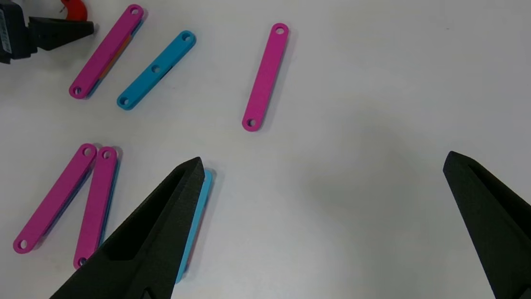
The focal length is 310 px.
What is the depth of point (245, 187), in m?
0.334
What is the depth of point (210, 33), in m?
0.368
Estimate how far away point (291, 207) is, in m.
0.328
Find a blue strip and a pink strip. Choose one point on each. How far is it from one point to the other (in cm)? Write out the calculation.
Blue strip: pixel (183, 42), depth ≈ 35.6 cm
Pink strip: pixel (279, 32), depth ≈ 35.7 cm
Offset in the image plane ≈ 11.0 cm
Depth offset = 35.7 − 35.6 = 0.1 cm
Straight-line distance = √(offset in the image plane² + depth offset²) = √(11.0² + 0.1²) = 11.0 cm
